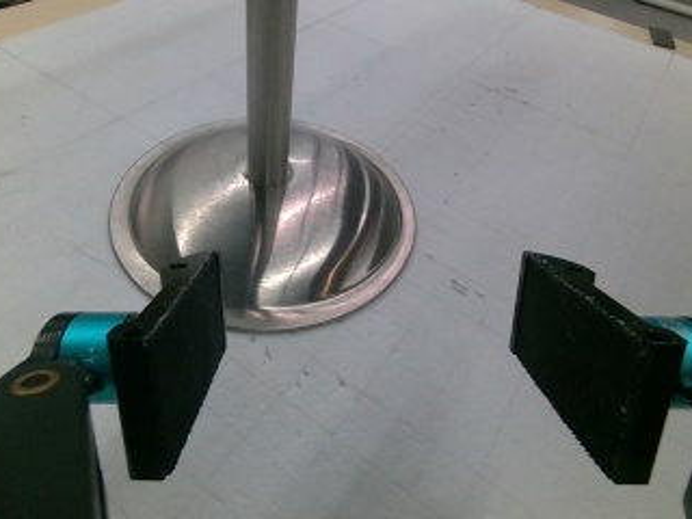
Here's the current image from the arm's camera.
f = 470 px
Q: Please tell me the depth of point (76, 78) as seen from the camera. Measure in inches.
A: 11.5
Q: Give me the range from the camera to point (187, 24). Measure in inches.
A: 14.1
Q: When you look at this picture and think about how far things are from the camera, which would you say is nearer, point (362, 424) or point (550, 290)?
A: point (550, 290)
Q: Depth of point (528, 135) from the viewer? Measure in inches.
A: 12.5
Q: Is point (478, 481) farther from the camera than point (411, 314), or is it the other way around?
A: point (411, 314)
